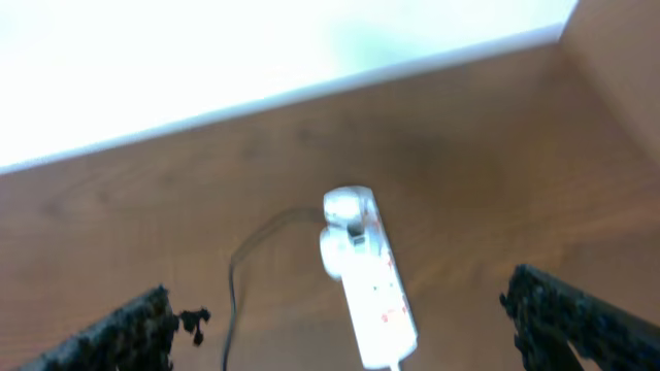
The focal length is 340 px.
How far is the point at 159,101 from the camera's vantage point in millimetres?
523

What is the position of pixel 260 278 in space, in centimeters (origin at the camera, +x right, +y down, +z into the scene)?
(-8.9, 12.7, 44.7)

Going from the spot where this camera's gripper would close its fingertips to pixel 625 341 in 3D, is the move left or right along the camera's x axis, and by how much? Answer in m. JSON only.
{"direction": "right", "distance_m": 0.054}

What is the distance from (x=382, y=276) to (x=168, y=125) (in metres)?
0.434

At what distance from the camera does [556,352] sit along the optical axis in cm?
7.6

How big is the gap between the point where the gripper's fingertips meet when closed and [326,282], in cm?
35.3

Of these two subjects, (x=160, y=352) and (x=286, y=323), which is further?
(x=286, y=323)

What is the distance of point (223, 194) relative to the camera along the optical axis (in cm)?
51.3

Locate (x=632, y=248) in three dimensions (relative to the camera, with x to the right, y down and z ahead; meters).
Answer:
(0.376, 0.080, 0.408)

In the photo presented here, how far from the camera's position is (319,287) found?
433mm

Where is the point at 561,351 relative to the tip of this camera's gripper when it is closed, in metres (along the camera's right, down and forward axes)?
(0.053, 0.003, -0.021)

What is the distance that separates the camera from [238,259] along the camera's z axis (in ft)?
1.521

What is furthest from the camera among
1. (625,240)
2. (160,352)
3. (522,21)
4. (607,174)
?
(522,21)

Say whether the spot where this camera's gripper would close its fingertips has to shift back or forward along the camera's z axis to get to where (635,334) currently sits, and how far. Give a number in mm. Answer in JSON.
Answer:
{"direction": "back", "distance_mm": 35}

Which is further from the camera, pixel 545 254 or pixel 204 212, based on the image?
pixel 204 212

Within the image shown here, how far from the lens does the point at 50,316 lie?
0.458 meters

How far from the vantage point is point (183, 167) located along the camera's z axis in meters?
0.544

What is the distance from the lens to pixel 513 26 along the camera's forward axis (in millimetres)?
530

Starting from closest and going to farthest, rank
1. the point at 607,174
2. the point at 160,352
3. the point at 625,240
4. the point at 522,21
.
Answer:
the point at 160,352 → the point at 625,240 → the point at 607,174 → the point at 522,21

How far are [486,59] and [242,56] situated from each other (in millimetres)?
404

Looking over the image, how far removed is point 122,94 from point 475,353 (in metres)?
0.589

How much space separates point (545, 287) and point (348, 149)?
448mm

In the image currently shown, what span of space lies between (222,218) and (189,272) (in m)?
0.086

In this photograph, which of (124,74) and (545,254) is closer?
(545,254)

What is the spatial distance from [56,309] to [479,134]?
659mm

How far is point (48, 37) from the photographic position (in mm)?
402

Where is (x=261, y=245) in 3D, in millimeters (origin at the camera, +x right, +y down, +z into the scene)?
(-91, 87, 468)
